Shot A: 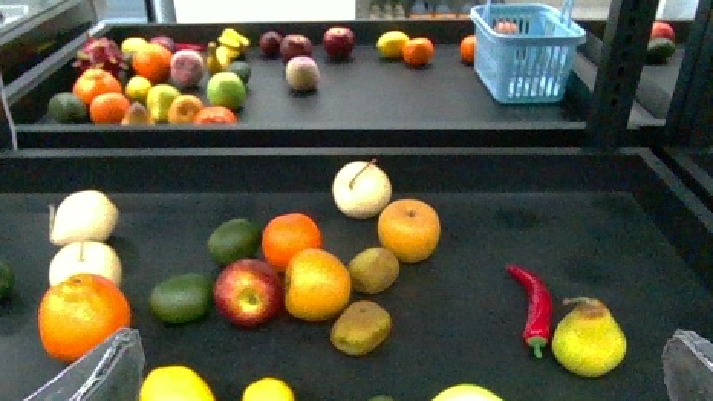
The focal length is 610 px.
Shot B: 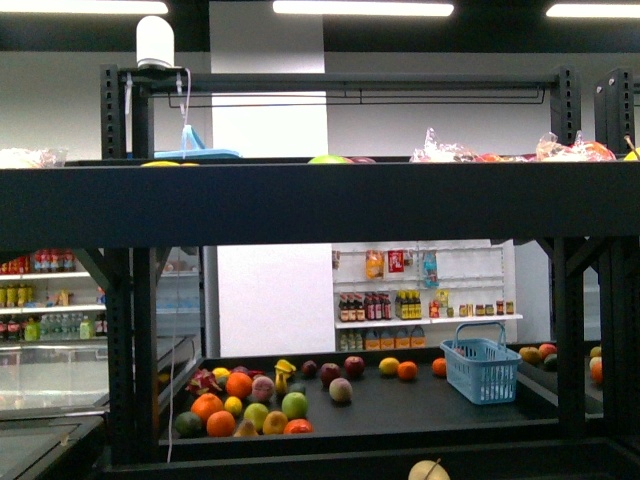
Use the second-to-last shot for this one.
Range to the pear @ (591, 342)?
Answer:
644 millimetres
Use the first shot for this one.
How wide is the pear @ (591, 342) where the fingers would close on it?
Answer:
78 millimetres
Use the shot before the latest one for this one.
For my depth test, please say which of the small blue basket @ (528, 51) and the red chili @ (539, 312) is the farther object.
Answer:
the small blue basket
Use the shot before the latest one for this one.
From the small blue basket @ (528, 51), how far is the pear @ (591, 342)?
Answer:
929 millimetres
